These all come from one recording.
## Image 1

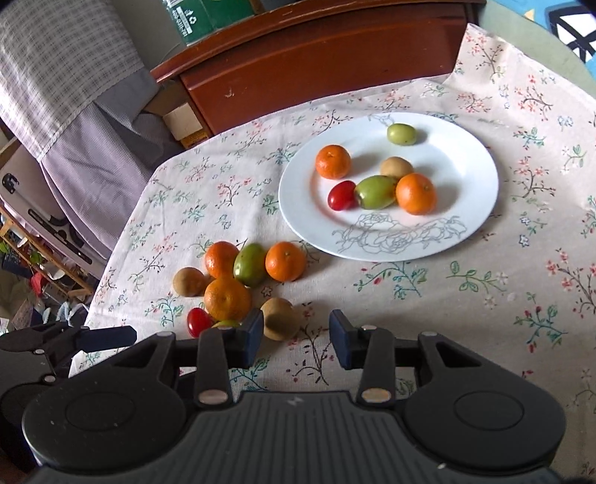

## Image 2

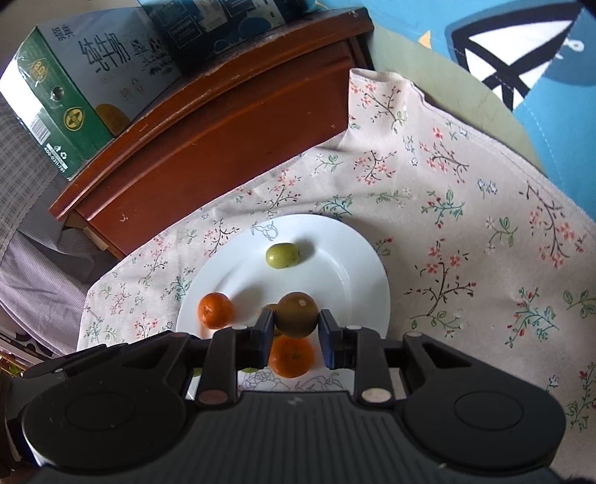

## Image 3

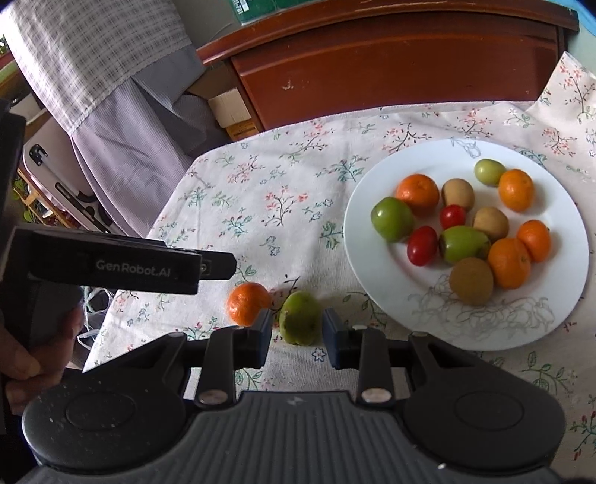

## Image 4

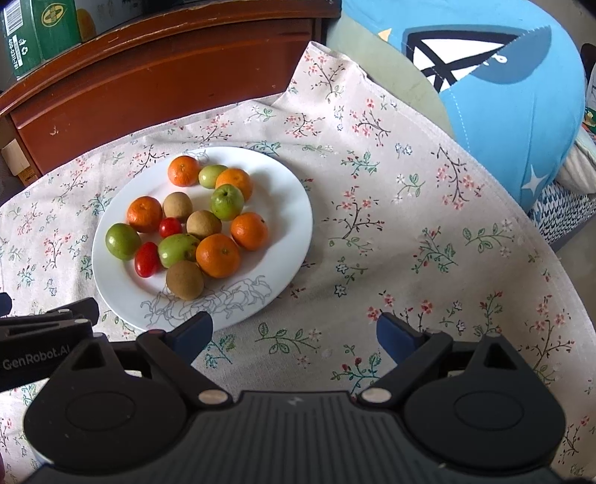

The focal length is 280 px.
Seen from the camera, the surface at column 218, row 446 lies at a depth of 4.1 cm.
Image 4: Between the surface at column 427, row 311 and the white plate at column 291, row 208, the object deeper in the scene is the white plate at column 291, row 208.
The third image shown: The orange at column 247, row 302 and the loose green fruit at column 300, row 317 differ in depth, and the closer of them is the loose green fruit.
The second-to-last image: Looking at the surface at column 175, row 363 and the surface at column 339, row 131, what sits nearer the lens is the surface at column 175, row 363.
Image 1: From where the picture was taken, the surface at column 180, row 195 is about 36.3 cm away.
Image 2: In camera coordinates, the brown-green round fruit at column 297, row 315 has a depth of 13.4 cm.
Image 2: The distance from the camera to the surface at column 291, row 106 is 29.0 cm.
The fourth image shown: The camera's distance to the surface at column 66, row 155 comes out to 27.6 cm.
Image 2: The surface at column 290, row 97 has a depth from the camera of 28.1 cm.
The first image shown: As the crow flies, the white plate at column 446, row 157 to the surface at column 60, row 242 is 93.5 cm.
